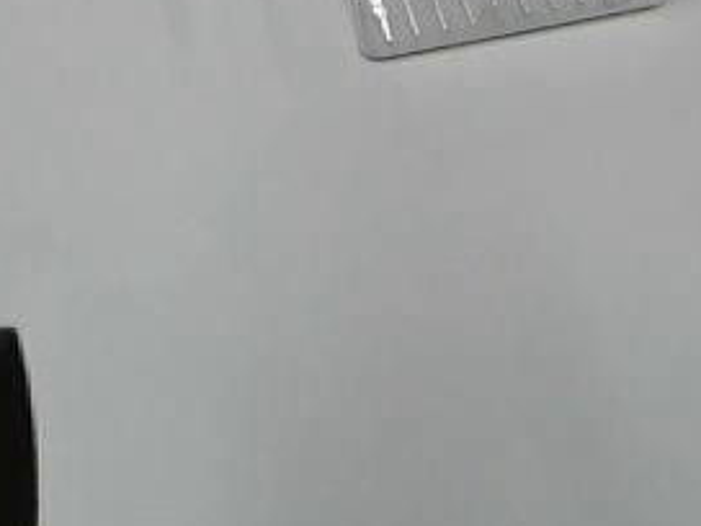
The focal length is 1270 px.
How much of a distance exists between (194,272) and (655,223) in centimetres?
15.5

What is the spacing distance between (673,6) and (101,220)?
23.0 cm

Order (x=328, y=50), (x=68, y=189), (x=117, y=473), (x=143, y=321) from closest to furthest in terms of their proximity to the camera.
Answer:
1. (x=117, y=473)
2. (x=143, y=321)
3. (x=68, y=189)
4. (x=328, y=50)

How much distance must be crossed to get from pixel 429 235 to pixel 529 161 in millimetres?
47

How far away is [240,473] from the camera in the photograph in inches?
15.26

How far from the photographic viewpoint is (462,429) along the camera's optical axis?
0.39 metres

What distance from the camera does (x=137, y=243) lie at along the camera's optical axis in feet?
1.42

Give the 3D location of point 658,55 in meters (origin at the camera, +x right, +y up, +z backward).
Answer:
(0.115, 0.077, -0.468)

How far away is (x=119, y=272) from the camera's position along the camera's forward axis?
16.80 inches

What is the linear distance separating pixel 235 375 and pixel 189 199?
70 millimetres

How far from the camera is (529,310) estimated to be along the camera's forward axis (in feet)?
1.35

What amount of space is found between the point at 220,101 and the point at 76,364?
0.11 metres

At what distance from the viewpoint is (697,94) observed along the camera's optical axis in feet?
1.50

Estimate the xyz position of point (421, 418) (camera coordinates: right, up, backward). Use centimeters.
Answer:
(2.1, -4.6, -39.4)

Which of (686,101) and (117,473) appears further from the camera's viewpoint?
(686,101)

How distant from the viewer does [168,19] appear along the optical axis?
0.49m

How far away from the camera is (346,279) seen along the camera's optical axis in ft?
1.38

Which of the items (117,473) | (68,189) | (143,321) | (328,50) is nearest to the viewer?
(117,473)

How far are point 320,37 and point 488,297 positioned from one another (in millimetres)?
129

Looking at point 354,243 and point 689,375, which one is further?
point 354,243

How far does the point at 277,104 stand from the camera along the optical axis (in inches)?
18.25

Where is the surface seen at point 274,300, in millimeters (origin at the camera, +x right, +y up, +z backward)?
(-25, -12, -419)
